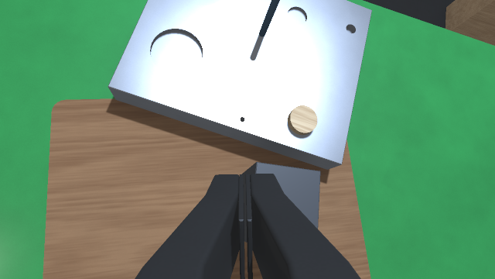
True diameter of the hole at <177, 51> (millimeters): 43
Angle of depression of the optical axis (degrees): 72
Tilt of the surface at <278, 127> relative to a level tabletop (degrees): 0
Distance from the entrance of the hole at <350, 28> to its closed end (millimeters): 7
